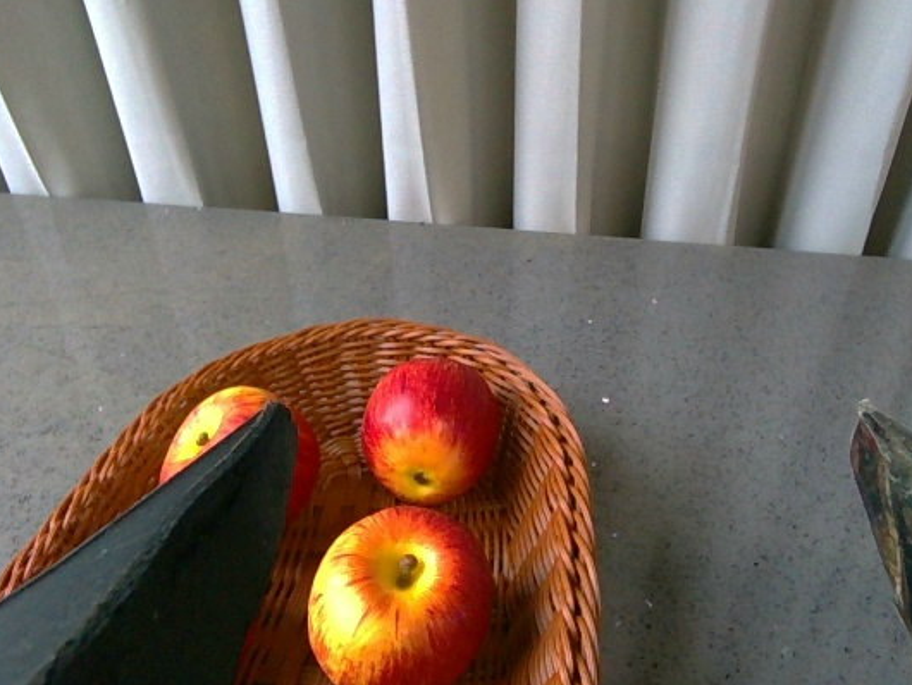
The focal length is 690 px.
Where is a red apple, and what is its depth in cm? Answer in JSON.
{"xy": [400, 601], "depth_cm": 24.9}
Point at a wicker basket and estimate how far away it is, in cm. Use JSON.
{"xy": [527, 510], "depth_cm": 34.1}
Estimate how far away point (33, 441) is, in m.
0.434
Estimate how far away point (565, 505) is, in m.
0.301
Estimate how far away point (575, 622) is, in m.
0.255
